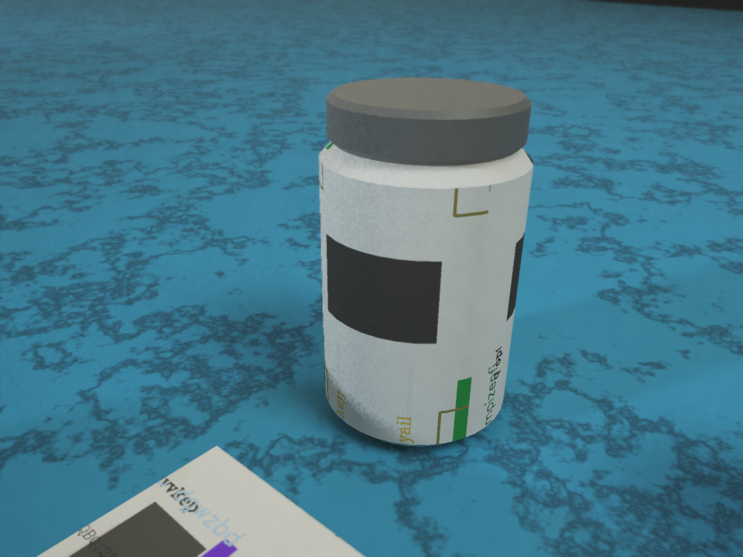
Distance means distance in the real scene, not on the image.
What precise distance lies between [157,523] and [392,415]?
0.289 ft

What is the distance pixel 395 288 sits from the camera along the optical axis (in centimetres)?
18.3

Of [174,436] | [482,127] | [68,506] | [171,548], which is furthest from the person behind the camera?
[174,436]

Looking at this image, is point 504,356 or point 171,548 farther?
point 504,356

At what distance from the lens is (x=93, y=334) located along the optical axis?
28.1cm

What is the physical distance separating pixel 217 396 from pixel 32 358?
8.8 centimetres

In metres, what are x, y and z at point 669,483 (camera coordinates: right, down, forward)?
(0.097, 0.067, 0.202)

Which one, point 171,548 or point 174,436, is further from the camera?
point 174,436

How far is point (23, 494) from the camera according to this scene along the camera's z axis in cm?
19.4

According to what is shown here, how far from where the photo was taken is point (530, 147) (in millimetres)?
598

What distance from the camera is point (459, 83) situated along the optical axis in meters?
0.205

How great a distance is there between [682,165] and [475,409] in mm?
436

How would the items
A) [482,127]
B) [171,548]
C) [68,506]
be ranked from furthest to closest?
[68,506]
[482,127]
[171,548]

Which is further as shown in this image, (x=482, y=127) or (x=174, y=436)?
(x=174, y=436)

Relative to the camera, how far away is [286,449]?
0.214 meters

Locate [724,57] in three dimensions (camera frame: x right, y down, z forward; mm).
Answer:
(745, -466, 1306)

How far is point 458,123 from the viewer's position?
164mm

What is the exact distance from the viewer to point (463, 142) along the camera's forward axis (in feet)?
0.547

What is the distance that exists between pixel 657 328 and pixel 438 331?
0.503 feet

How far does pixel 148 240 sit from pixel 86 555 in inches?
10.91

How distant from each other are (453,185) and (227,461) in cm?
9.3

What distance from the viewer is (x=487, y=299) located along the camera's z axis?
19.0 centimetres

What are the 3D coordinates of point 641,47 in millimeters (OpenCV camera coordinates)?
(646, -552, 1477)
